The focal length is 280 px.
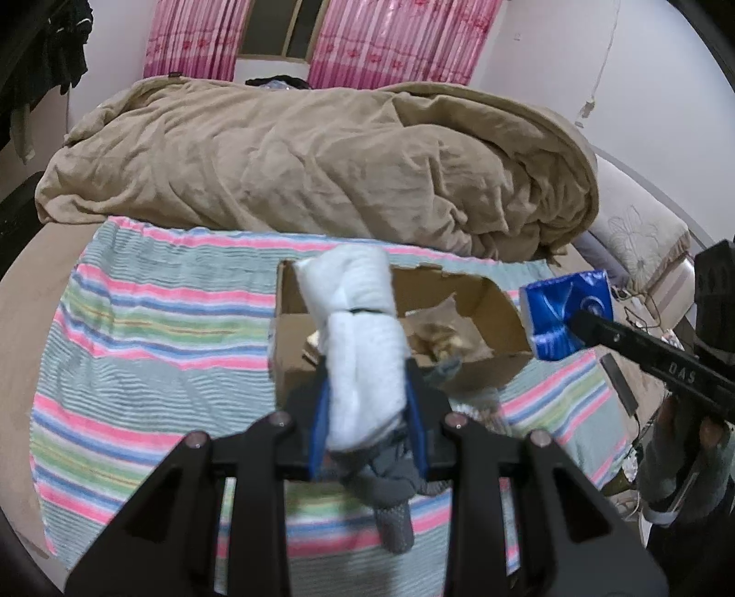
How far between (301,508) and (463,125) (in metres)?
0.60

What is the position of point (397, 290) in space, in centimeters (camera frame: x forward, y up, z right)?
(31.1, 0.8, 3.5)

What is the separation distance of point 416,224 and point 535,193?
273mm

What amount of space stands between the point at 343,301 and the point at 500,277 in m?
0.42

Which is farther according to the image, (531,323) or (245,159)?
(245,159)

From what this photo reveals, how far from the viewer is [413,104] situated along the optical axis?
471mm

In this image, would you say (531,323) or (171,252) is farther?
(171,252)

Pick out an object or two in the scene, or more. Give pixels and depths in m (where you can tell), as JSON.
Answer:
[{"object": "thin dark band", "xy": [363, 310]}, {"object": "crumpled tan duvet", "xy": [322, 156], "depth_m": 0.382}, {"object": "open brown cardboard box", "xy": [501, 322], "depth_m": 0.310}, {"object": "pastel striped blanket", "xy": [152, 340], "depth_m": 0.230}]

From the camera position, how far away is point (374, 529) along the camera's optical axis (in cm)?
15.7

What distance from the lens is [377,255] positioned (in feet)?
0.44

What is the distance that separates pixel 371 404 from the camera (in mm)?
93

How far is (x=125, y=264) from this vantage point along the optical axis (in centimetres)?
24.0

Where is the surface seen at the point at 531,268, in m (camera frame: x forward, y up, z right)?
(0.499, 0.058, 0.336)

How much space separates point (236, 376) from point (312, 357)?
74 millimetres

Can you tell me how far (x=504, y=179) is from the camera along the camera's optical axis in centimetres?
43.3

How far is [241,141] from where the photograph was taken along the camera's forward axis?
1.254ft

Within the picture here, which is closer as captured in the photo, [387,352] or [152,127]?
[387,352]

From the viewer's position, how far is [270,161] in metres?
0.37
